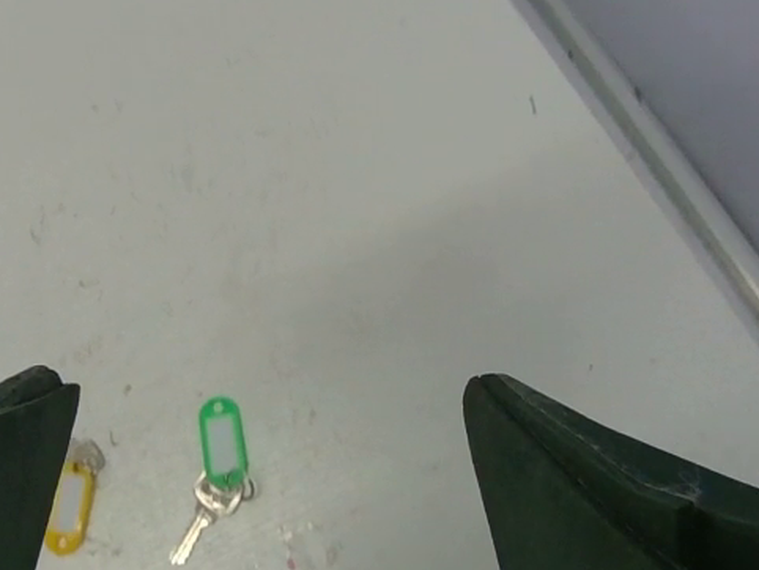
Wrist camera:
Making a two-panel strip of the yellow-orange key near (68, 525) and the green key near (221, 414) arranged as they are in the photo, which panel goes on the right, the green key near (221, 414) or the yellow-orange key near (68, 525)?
the green key
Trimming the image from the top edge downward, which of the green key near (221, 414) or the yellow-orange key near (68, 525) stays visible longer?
the yellow-orange key
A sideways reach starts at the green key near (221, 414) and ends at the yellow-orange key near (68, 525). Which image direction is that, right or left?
left
